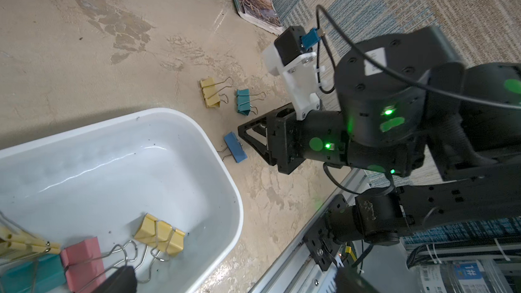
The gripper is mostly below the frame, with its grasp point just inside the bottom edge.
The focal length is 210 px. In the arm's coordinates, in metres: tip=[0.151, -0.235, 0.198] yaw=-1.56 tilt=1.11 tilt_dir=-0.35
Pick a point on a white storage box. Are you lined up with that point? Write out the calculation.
White storage box: pixel (79, 183)
Going straight down, the gripper lands at: (137, 282)
Gap right in the image ≈ -0.079 m
Gap up in the image ≈ 0.081 m
Image right, in the arm's axes = (cos(yaw), sin(yaw)) = (cos(-1.56), sin(-1.56)) = (0.011, -1.000)
Image up, in the arm's axes = (-sin(yaw), cos(yaw)) = (1.000, 0.011)
Move = gap right × image right + gap up × image up = -0.079 × (0.011, -1.000) + 0.081 × (1.000, 0.011) = (0.080, 0.080) m
Target = tip + move = (0.151, -0.235) + (0.080, 0.080) = (0.231, -0.155) m
Distance to move = √(0.080² + 0.080²) = 0.113 m
Lined up (within 0.02 m)? 0.113 ≥ 0.02, so no
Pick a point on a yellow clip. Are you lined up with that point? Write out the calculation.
Yellow clip: pixel (173, 247)
Going straight down, the gripper lands at: (137, 282)
Gap right in the image ≈ 0.022 m
Gap up in the image ≈ 0.031 m
Image right, in the arm's axes = (cos(yaw), sin(yaw)) = (cos(-1.56), sin(-1.56)) = (0.011, -1.000)
Image up, in the arm's axes = (-sin(yaw), cos(yaw)) = (1.000, 0.011)
Move = gap right × image right + gap up × image up = 0.022 × (0.011, -1.000) + 0.031 × (1.000, 0.011) = (0.031, -0.022) m
Target = tip + move = (0.151, -0.235) + (0.031, -0.022) = (0.182, -0.257) m
Distance to move = √(0.031² + (-0.022)²) = 0.038 m
Lined up (within 0.02 m)? 0.038 ≥ 0.02, so no
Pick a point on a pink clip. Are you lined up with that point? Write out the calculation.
Pink clip: pixel (81, 273)
Going straight down, the gripper lands at: (137, 282)
Gap right in the image ≈ -0.054 m
Gap up in the image ≈ 0.007 m
Image right, in the arm's axes = (cos(yaw), sin(yaw)) = (cos(-1.56), sin(-1.56)) = (0.011, -1.000)
Image up, in the arm's axes = (-sin(yaw), cos(yaw)) = (1.000, 0.011)
Move = gap right × image right + gap up × image up = -0.054 × (0.011, -1.000) + 0.007 × (1.000, 0.011) = (0.006, 0.054) m
Target = tip + move = (0.151, -0.235) + (0.006, 0.054) = (0.157, -0.181) m
Distance to move = √(0.006² + 0.054²) = 0.054 m
Lined up (within 0.02 m)? 0.054 ≥ 0.02, so no
